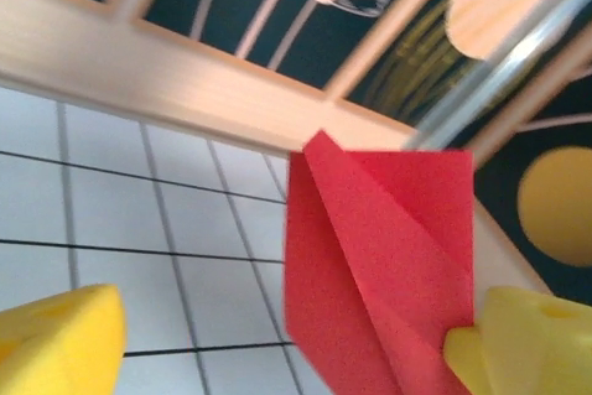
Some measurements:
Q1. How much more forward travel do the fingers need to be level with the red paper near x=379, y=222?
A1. 12.4 centimetres.

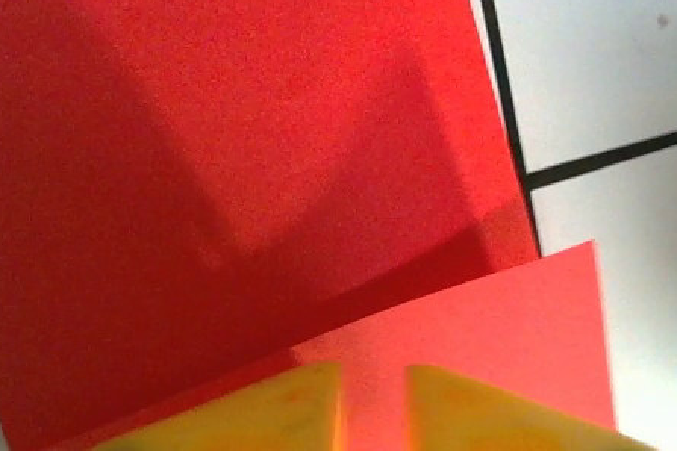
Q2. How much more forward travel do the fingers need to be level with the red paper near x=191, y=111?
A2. 2.0 centimetres.

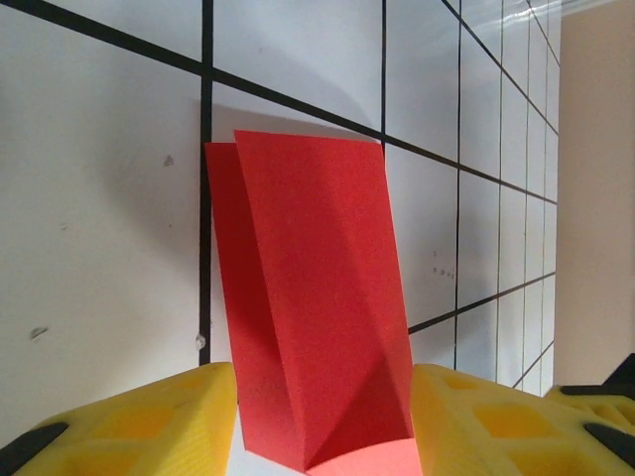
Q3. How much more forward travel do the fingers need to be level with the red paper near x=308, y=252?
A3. 4.2 centimetres.

